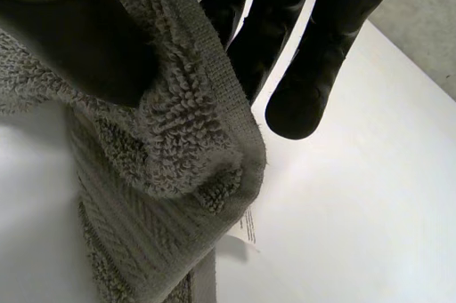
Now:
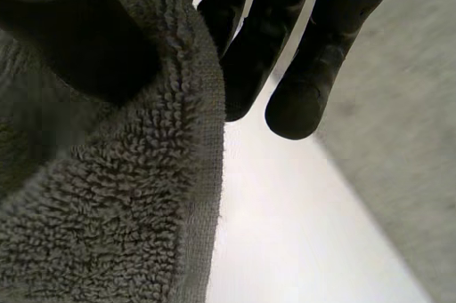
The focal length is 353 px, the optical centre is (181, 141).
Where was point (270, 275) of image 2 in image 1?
[335, 106]
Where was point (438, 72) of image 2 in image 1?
out of view
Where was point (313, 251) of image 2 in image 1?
[372, 94]
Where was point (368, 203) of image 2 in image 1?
[421, 61]
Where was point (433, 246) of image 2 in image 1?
out of view
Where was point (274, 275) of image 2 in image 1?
[339, 107]
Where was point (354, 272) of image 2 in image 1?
[416, 112]
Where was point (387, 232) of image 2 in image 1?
[446, 86]
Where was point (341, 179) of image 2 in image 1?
[390, 44]
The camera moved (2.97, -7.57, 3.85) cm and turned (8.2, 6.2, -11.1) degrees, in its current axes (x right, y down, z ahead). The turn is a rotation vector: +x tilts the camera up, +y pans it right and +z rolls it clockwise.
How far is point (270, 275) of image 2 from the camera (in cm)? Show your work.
Match in image 1: (335, 106)
Lens distortion: small
Without the rotation = (335, 106) rotated by (-8.2, -6.2, 11.1) degrees = (291, 182)
Parallax in y = 182 - 275 = -93 px
Pixels from centre = 182 - 141 = 41 px
Depth = (focal length * move down - pixels from centre * move ahead) / parallax = (353 * (-7.57) - 41 * 3.85) / (-93) = (-2672.21 - 157.85) / (-93) = -2830.06 / (-93) = 30.4 cm
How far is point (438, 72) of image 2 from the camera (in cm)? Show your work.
Match in image 1: out of view, so can't triangulate
Depth ~ 50.0 cm
